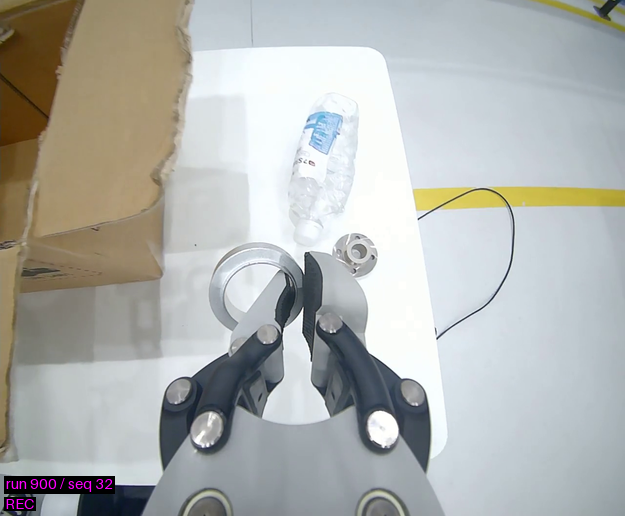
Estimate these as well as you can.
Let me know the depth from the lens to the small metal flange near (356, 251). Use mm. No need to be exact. 309 millimetres, roughly.
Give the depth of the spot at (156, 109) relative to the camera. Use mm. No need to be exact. Looks like 121 millimetres.
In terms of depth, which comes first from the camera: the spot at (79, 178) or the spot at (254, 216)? I'd say the spot at (79, 178).
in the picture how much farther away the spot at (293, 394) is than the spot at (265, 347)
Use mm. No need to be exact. by 198 millimetres
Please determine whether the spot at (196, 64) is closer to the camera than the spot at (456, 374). Yes.
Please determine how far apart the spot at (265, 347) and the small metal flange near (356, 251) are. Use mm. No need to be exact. The distance is about 247 millimetres.
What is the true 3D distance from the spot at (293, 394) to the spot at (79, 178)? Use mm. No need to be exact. Around 274 millimetres, point to point.
